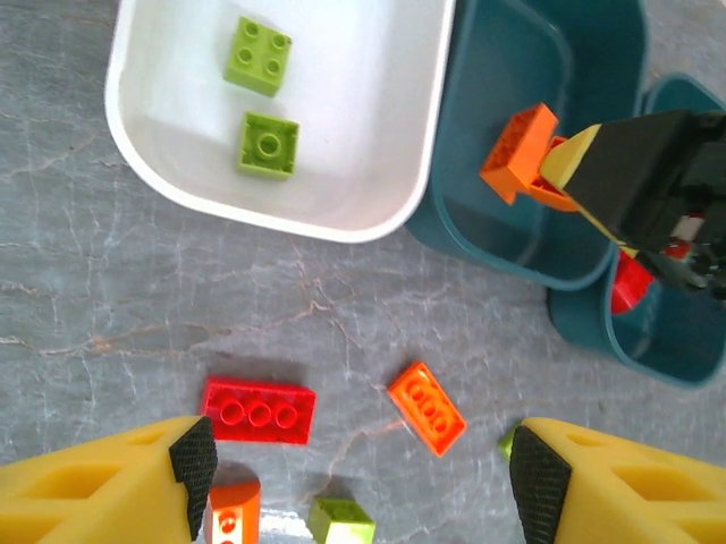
If the lime brick near <261, 50> is handed over to where the glossy orange sloped brick near <416, 393> sits, which way does it travel in the image, left or right?
Answer: Right.
Suppose the picture is mirrored top-to-bottom. Is the lime brick near <261, 50> then to the left or right of the glossy orange sloped brick near <416, 393>?
Answer: Left.
